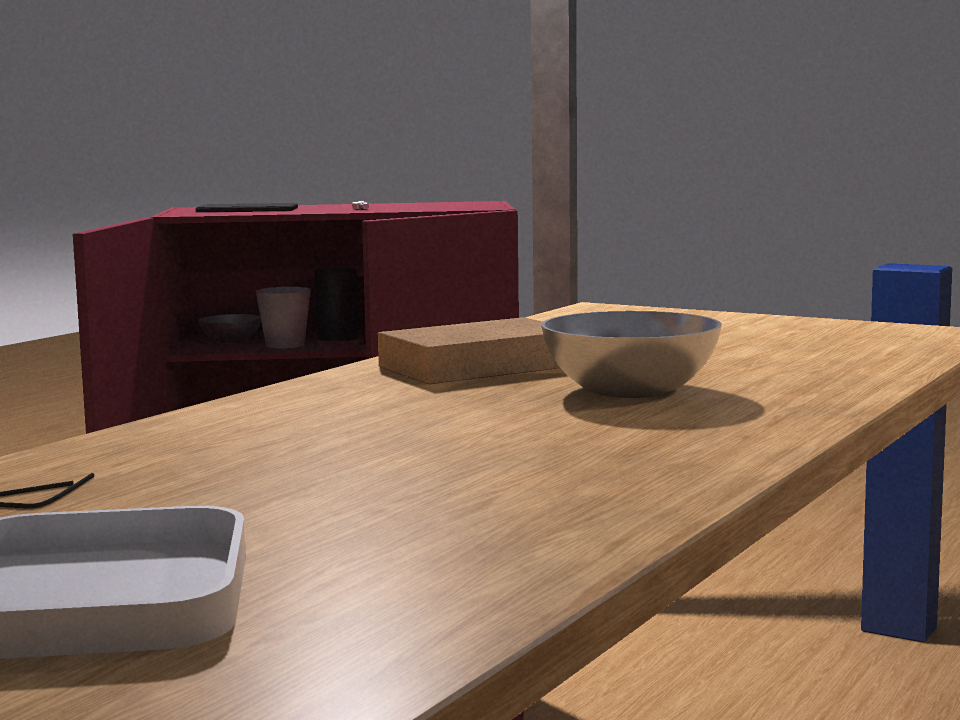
Subtracting the depth of the bowl at 631,357 from that of the surface at 229,382 gives 4.2 ft.
The range from the camera to the box at 466,350 is 4.1 ft.
The image puts the surface at 748,359 at a depth of 4.3 ft.
The range from the camera to the surface at 69,642 is 2.1 ft.
Taking depth into account, the box at 466,350 and the bowl at 631,357 are 0.6 ft apart.
The surface at 503,311 has a depth from the camera of 7.1 ft.
The real-world distance between the surface at 914,609 and the surface at 229,382 is approximately 4.4 ft.
The surface at 379,343 lies at roughly 4.3 ft from the camera.
